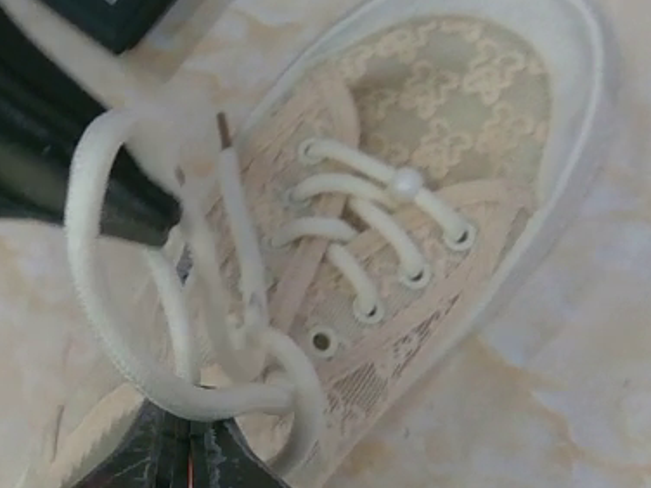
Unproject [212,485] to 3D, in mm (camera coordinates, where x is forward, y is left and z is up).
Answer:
(90, 14, -30)

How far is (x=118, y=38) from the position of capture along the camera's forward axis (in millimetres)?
261

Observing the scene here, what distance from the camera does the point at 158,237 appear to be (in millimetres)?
139

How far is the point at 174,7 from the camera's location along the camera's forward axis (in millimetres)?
286

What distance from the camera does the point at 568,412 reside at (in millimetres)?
245

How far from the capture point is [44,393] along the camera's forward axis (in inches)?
10.01

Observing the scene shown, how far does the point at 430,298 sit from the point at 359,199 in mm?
33

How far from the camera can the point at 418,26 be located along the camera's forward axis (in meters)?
0.224

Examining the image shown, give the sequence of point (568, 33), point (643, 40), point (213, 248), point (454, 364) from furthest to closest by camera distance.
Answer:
point (643, 40), point (454, 364), point (568, 33), point (213, 248)

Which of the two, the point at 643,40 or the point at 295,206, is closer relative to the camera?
the point at 295,206

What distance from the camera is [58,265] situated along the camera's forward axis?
26.5 cm

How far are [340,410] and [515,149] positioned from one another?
0.283ft

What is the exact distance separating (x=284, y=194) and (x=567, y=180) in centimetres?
7.7

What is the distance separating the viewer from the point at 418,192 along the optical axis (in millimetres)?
206

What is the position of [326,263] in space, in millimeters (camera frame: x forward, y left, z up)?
(200, 1, -5)

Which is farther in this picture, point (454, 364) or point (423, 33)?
point (454, 364)

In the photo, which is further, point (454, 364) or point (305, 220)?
point (454, 364)

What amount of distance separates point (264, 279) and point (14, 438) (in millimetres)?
128

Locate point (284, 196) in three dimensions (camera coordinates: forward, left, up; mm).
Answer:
(211, 12, 13)

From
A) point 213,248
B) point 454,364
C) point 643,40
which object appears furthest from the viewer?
point 643,40

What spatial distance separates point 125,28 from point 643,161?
0.179 metres

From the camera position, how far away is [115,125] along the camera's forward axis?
0.122 m
